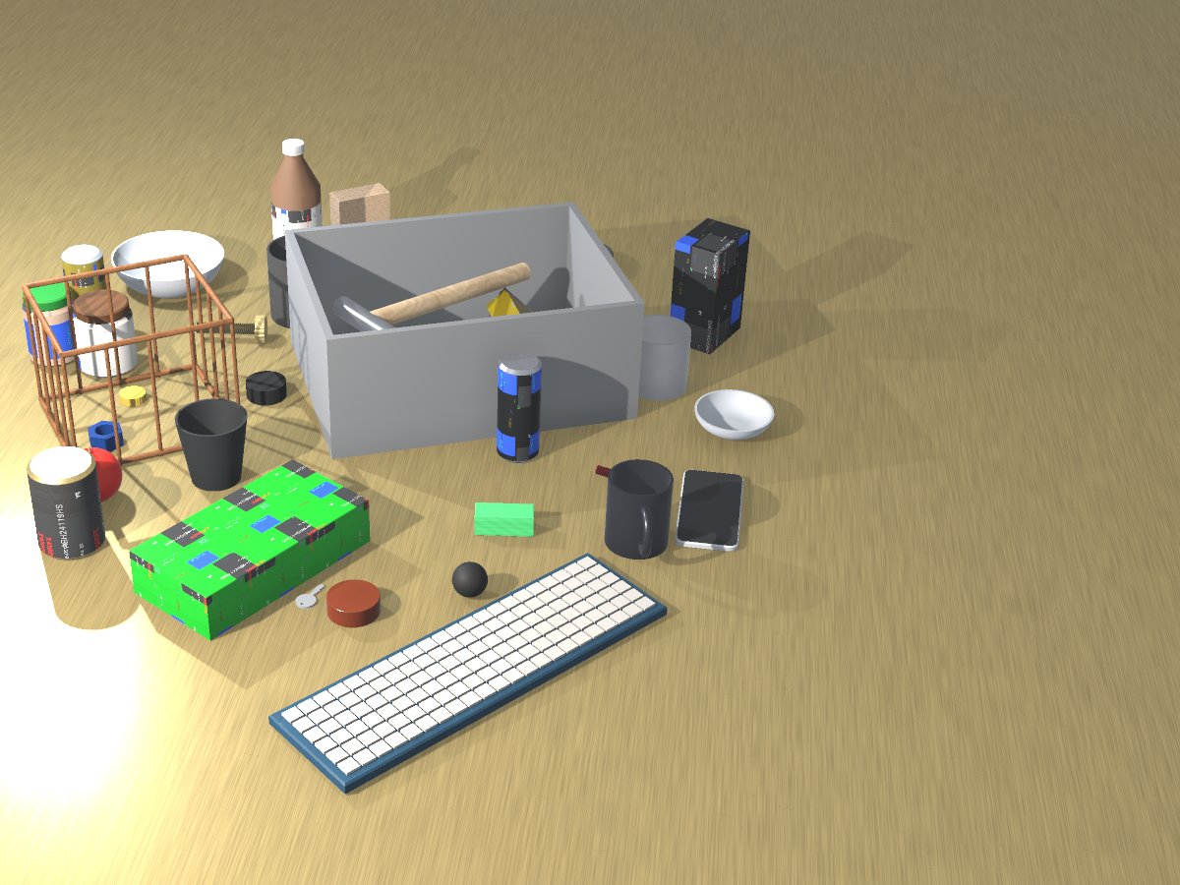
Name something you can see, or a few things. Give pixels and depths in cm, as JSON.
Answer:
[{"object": "mug", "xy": [664, 358], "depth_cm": 228.2}, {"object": "block", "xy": [503, 519], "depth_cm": 203.5}]

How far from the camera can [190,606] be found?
1863 millimetres

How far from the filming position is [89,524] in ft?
6.434

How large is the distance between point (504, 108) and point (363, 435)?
1140mm

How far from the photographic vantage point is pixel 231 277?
2552 mm

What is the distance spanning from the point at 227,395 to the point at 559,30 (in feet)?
5.007

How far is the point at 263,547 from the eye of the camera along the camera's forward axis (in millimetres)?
1911

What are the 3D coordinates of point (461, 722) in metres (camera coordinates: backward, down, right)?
(-1.761, 0.281, -0.129)

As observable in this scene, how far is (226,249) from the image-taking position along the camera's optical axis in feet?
8.618

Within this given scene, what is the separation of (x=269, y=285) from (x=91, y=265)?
9.70 inches

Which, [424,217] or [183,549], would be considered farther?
[424,217]

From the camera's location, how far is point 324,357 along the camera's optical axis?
2.106 metres

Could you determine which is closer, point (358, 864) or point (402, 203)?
point (358, 864)

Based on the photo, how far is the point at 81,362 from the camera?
2298 millimetres

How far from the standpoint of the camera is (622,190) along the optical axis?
2863 millimetres

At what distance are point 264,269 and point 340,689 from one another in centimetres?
96.6

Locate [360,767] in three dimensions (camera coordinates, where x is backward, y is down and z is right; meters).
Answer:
(-1.696, 0.315, -0.222)

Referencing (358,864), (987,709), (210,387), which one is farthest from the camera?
(210,387)
